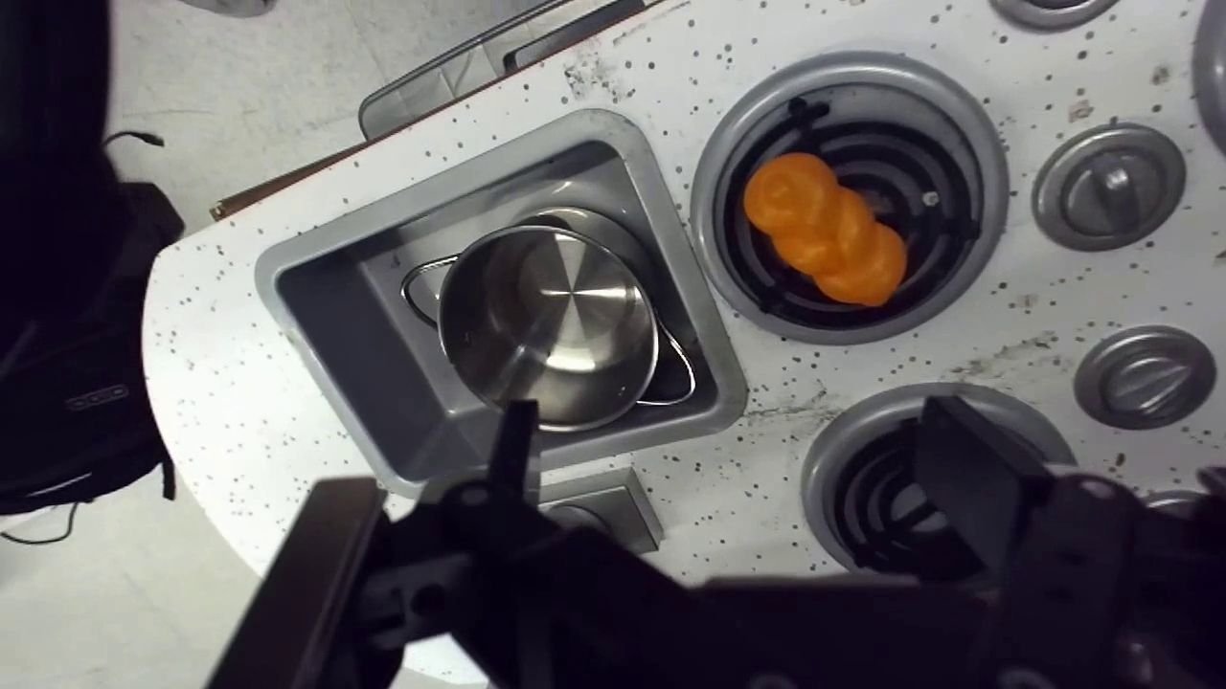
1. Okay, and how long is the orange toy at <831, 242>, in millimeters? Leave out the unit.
75
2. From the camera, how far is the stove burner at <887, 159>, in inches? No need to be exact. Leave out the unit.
11
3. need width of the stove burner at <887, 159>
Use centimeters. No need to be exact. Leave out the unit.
10
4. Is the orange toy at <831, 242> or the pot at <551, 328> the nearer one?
orange toy
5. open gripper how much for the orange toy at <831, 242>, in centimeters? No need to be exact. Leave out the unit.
4
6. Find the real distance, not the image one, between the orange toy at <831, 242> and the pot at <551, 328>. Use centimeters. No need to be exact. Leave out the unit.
19
